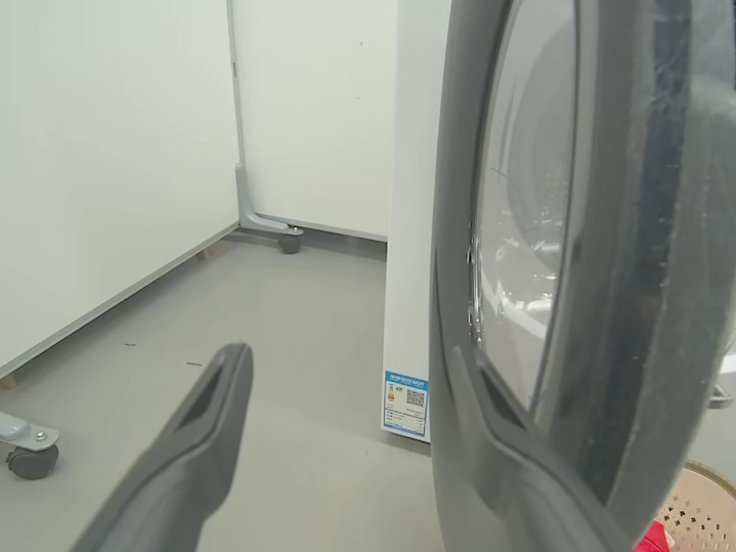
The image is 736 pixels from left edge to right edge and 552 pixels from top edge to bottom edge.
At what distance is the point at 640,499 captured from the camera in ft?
0.388

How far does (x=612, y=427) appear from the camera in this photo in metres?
0.114

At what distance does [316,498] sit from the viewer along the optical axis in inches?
25.51

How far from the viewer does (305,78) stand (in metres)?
1.232

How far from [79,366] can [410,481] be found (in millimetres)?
649

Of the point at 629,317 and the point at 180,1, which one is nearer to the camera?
the point at 629,317

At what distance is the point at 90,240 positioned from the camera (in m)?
0.936

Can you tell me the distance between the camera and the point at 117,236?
99.8cm

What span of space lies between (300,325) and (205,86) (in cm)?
61.1

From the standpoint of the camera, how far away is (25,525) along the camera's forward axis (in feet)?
1.926

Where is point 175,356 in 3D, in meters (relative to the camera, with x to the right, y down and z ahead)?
(-0.366, 0.156, 0.939)

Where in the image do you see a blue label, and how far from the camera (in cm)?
[406, 406], 70.3 cm

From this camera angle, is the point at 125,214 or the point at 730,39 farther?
the point at 125,214

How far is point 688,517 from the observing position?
0.542 meters

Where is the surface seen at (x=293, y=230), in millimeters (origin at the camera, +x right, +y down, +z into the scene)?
(-210, -123, 1417)

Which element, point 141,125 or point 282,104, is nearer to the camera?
point 141,125

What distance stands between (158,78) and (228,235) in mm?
555

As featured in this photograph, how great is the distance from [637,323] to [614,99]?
0.049m
